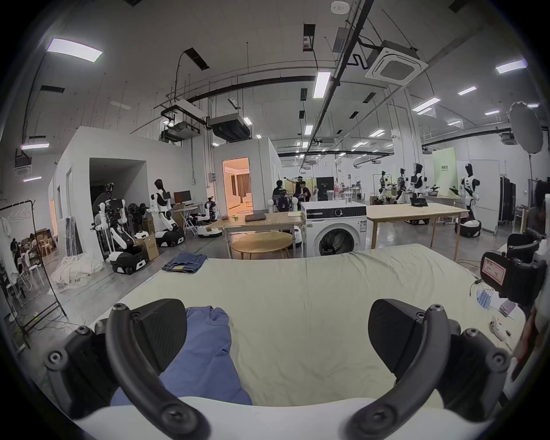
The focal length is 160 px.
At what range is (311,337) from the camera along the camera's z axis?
437mm

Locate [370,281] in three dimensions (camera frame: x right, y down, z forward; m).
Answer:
(0.473, 0.303, 0.687)

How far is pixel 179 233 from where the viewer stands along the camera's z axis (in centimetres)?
332.1

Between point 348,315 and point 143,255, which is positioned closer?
point 348,315

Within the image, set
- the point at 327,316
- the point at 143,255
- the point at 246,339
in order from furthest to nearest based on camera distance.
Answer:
the point at 143,255 > the point at 327,316 > the point at 246,339

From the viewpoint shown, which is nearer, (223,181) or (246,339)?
(246,339)

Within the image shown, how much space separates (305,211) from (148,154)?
506.1 centimetres

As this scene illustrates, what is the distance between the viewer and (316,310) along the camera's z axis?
1.874 ft

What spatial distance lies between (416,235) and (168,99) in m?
7.258

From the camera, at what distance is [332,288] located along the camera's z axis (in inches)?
27.36

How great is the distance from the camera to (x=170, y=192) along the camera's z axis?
4695 mm

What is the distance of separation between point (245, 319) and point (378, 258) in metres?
0.852

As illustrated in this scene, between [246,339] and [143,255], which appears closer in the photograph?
[246,339]

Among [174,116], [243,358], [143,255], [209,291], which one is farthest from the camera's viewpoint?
[174,116]

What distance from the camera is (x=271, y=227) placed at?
156.3 cm

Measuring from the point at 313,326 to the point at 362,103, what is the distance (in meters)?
9.230

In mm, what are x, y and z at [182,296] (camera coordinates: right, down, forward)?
(-458, 376, 664)

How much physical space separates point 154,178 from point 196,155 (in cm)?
203.2

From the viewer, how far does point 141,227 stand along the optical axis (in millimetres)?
3470

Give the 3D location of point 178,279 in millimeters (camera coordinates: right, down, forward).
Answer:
(-577, 353, 824)

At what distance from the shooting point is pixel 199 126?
5.215 m

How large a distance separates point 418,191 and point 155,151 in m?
7.694

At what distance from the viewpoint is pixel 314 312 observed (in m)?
0.558
